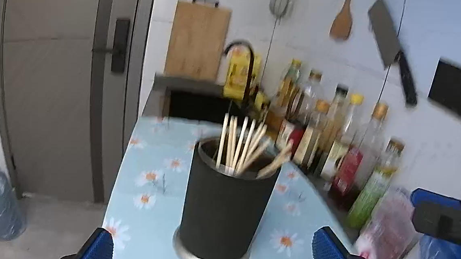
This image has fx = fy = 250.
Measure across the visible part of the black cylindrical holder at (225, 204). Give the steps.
Actual size ≈ 9.9 cm
Edges: (185, 196), (260, 220)
Size in the image = √((260 - 185)² + (220 - 196)²) = 79 px
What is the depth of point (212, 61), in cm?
115.6
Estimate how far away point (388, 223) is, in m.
0.346
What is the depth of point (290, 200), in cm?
52.3
